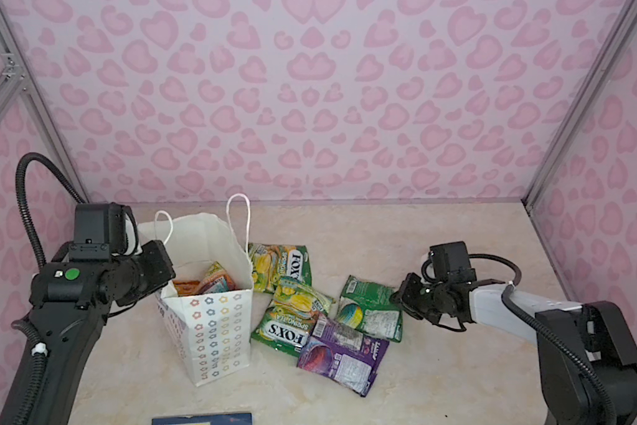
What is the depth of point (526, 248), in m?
1.145
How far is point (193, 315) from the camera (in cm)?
74.7
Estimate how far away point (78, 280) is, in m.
0.509
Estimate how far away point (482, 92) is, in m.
1.034
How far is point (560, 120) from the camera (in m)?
1.089
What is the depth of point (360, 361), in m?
0.918
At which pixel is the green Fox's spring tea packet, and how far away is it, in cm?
(285, 326), 97.3 cm
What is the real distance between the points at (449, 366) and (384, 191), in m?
0.499
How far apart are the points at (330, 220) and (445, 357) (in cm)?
43.8
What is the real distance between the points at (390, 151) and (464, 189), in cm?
25.2
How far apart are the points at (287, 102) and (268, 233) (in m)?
0.322
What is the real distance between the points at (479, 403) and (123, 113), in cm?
96.5
